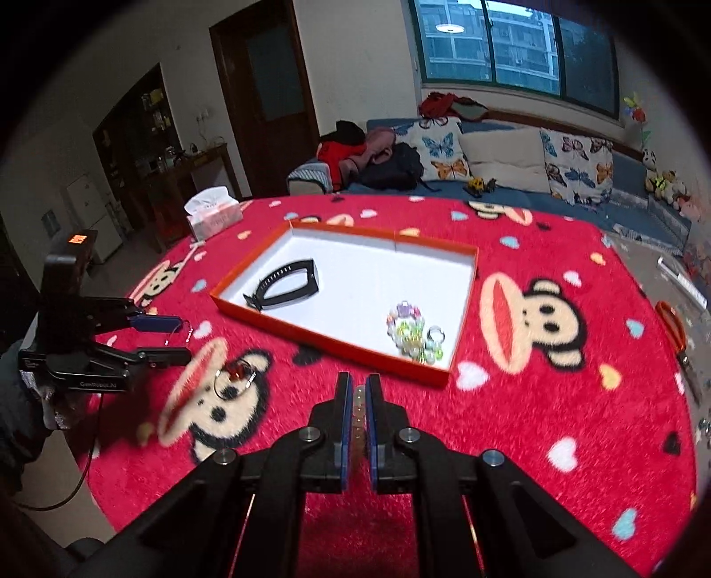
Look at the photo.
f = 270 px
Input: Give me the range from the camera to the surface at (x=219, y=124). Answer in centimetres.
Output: 194.4
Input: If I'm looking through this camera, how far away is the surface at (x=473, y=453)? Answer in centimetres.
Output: 17.5
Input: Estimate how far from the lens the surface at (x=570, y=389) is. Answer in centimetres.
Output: 18.8
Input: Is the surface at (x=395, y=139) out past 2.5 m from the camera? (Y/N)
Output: N.
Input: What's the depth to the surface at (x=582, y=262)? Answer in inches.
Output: 12.0
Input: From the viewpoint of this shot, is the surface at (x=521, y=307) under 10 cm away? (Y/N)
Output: N.
